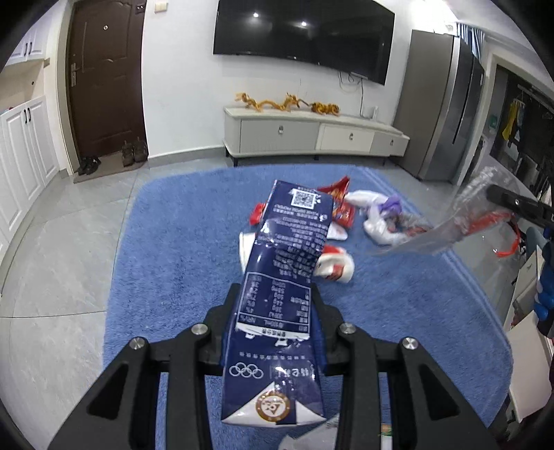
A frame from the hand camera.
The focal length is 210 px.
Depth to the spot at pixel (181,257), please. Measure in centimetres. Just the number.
26.4
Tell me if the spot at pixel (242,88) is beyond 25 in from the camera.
yes
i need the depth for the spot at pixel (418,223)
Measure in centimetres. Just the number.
31.5
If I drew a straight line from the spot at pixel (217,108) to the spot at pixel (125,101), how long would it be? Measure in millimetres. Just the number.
995
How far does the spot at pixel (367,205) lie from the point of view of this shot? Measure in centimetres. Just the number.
35.9
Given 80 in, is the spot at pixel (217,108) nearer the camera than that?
yes
